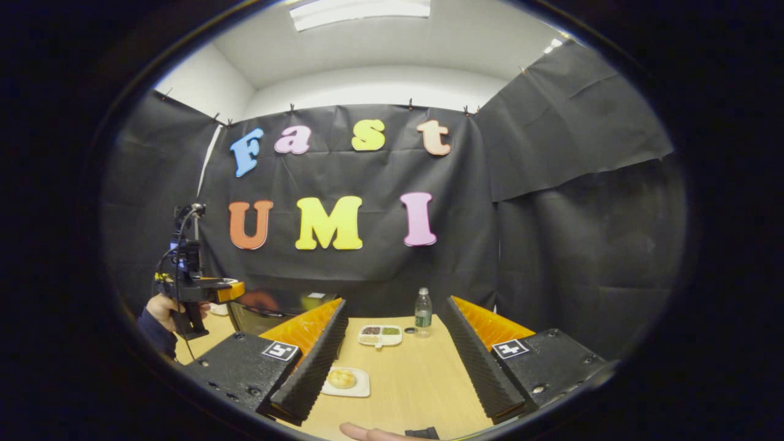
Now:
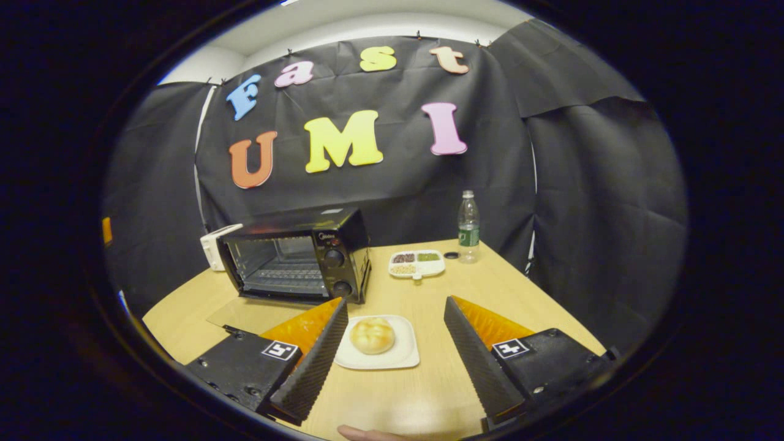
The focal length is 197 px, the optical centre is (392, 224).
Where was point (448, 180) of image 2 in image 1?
[417, 267]
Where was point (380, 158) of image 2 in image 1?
[359, 245]
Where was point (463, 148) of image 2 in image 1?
[433, 240]
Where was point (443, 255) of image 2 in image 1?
[403, 329]
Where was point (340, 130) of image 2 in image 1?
[328, 213]
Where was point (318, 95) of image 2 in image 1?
[312, 171]
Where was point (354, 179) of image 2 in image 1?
[337, 260]
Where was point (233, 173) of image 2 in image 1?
[231, 231]
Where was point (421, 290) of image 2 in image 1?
[381, 355]
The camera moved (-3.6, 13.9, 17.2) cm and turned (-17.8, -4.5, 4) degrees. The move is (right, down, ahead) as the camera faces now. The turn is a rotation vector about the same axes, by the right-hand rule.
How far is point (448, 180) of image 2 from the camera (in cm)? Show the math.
Match in image 1: (417, 267)
Lens distortion: too large to triangulate
Depth ≈ 81.1 cm
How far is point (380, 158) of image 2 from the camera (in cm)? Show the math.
Match in image 1: (359, 245)
Lens distortion: too large to triangulate
Depth ≈ 80.1 cm
